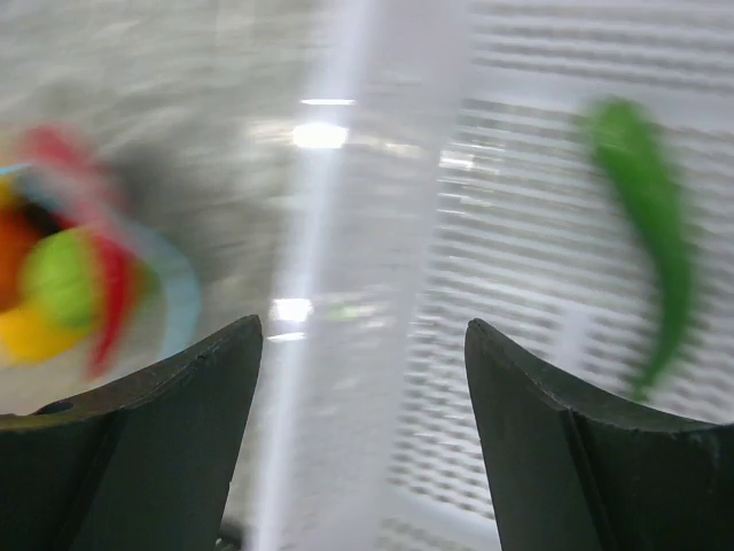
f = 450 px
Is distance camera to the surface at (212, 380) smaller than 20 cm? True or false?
True

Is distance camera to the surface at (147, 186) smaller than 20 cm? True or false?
False

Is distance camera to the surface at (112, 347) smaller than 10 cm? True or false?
False

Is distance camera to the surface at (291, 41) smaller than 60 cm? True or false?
True

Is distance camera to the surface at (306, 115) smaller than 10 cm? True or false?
False

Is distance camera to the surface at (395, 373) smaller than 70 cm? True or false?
True

